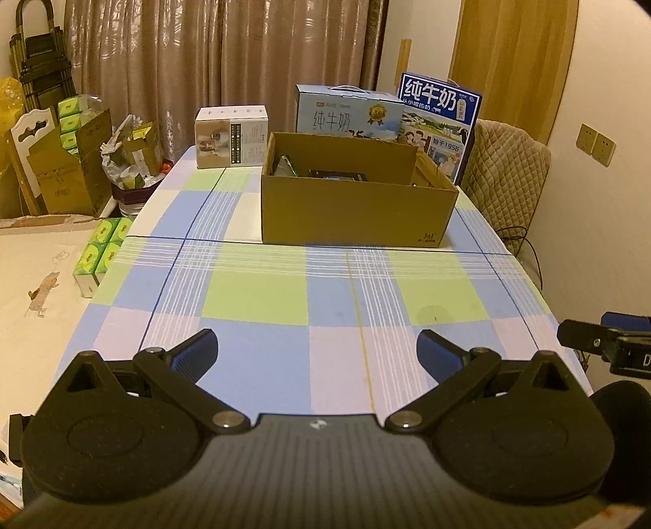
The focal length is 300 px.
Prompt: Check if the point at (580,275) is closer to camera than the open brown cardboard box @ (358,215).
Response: Nope.

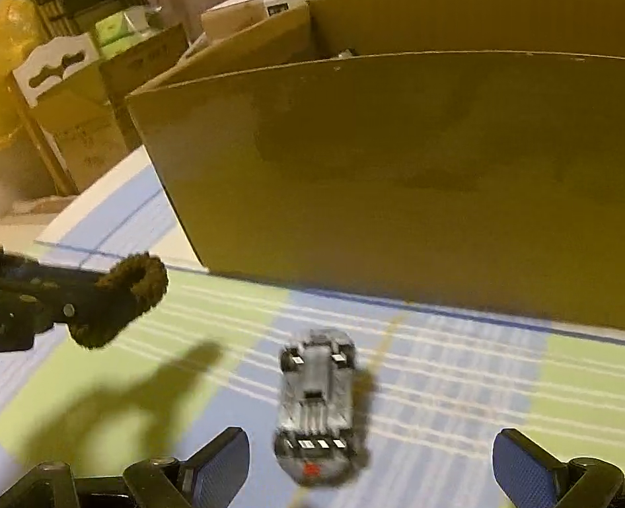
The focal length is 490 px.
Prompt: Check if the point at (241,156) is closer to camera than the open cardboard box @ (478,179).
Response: Nope.

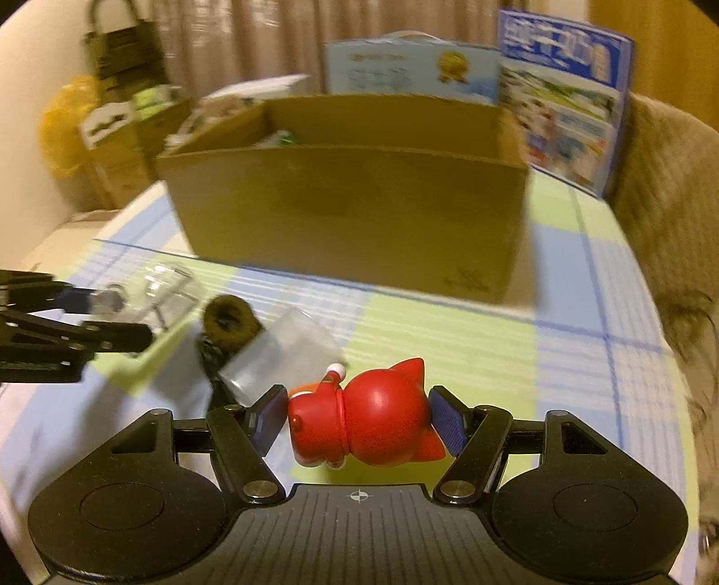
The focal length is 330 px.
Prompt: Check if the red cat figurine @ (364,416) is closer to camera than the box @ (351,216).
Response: Yep.

